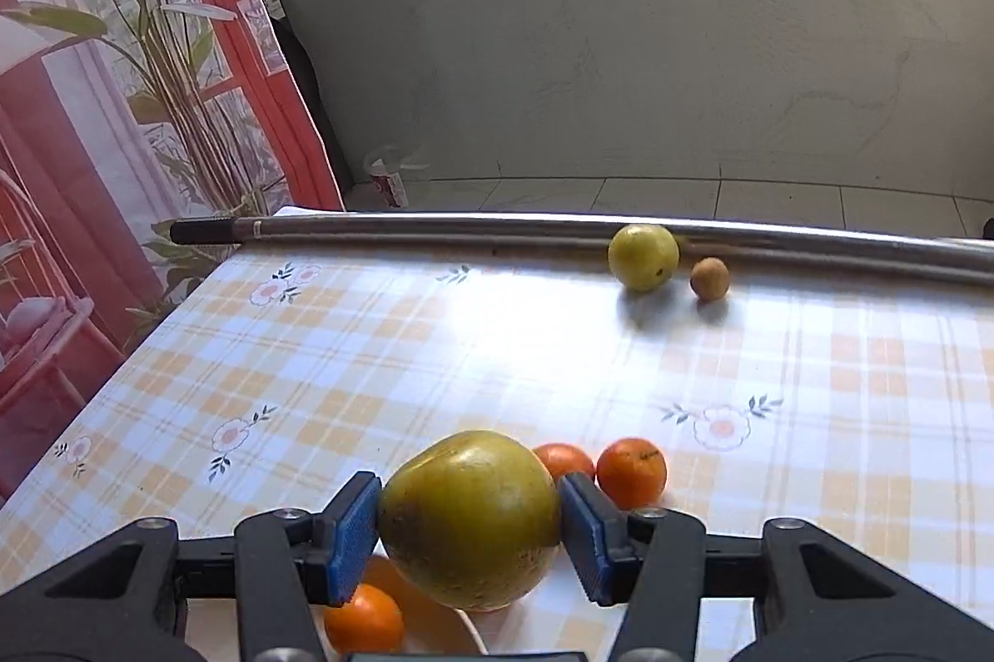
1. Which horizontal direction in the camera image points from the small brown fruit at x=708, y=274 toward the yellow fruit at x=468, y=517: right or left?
Left.
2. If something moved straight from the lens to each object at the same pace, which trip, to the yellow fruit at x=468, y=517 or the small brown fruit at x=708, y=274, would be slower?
The small brown fruit.
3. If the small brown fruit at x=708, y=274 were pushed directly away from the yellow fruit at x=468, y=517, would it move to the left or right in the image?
Right.
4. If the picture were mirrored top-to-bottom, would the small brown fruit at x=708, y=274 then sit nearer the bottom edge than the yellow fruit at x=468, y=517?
Yes.
